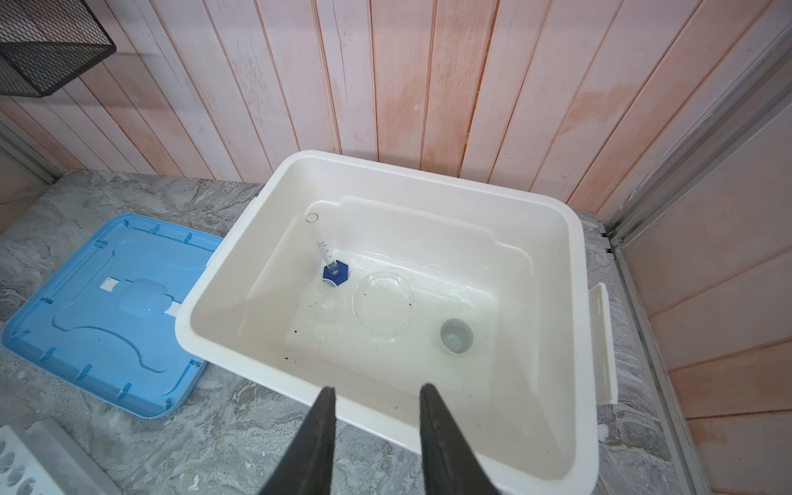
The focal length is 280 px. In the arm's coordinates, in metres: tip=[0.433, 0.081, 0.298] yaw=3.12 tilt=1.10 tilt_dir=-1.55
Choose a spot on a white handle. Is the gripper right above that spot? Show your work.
White handle: at (606, 385)
Going straight down, the gripper lands at: (387, 428)
Gap right in the picture: about 0.163 m
Gap up in the picture: about 0.025 m
Picture right, in the arm's axes = (cos(yaw), sin(yaw)) = (cos(3.12), sin(3.12)) = (-1.000, 0.022)
Picture up, in the arm's axes = (-sin(yaw), cos(yaw)) = (-0.022, -1.000)
Move = gap right * picture right + gap up * picture up = 0.163 * (-1.000, 0.022) + 0.025 * (-0.022, -1.000) = (-0.164, -0.021) m
Target = tip + move = (0.433, 0.081) + (-0.164, -0.021) = (0.269, 0.060) m
Length of the move = sqrt((-0.164)^2 + (-0.021)^2) = 0.165 m
Lined up (within 0.02 m)? 0.165 >= 0.02, so no
